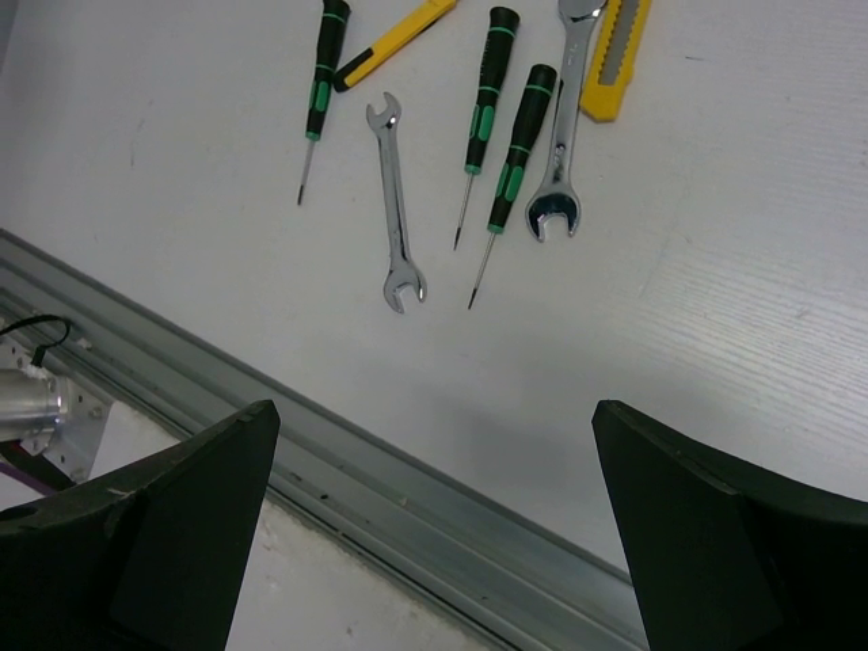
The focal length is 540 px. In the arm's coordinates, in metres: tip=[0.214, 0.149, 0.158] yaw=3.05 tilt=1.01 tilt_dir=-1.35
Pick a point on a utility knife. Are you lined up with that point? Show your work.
Utility knife: at (617, 56)
Where the gripper would land if lowered vertically: (570, 394)
Gap right in the picture: about 0.035 m
Gap up in the picture: about 0.190 m
Picture right, in the arm's axes = (cos(yaw), sin(yaw)) = (cos(3.05), sin(3.05)) = (-0.996, 0.091)
Picture up, in the arm's axes = (-sin(yaw), cos(yaw)) = (-0.091, -0.996)
Move = gap right * picture right + gap up * picture up = 0.035 * (-0.996, 0.091) + 0.190 * (-0.091, -0.996) = (-0.052, -0.186) m
New position = tip + move = (0.214, 0.149) + (-0.052, -0.186) = (0.162, -0.037) m
Distance to move = sqrt((-0.052)^2 + (-0.186)^2) = 0.193 m
Lined up (within 0.02 m)? 0.193 >= 0.02, so no
